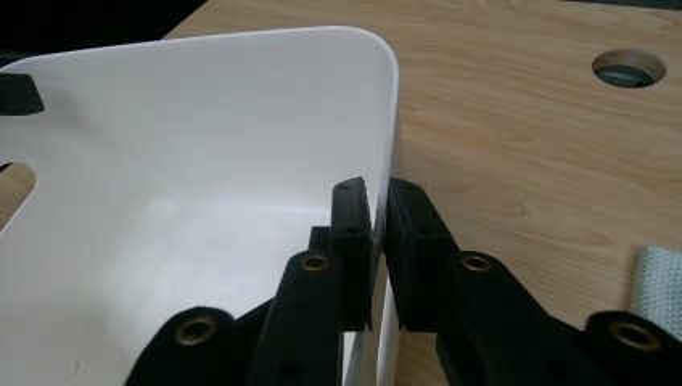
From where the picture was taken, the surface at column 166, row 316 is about 24.8 cm away.
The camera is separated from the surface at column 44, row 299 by 23.6 cm.
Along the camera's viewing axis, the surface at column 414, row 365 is 20.4 cm out.
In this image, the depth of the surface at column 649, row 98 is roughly 26.9 cm.
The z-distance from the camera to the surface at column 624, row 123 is 26.2 cm.
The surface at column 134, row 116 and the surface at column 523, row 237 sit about 27.8 cm from each other.
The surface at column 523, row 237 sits 23.3 cm from the camera.
